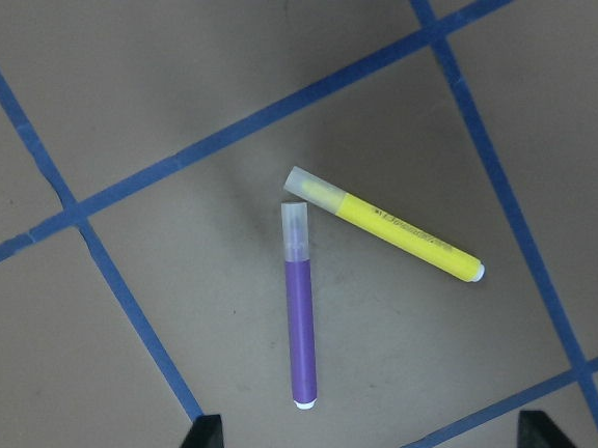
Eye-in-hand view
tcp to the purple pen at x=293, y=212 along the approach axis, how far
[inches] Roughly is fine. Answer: about 5 inches
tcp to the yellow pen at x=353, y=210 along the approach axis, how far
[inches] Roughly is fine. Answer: about 5 inches
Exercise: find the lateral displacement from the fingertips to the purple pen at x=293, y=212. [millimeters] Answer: left 35 millimeters
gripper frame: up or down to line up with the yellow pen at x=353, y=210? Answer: up
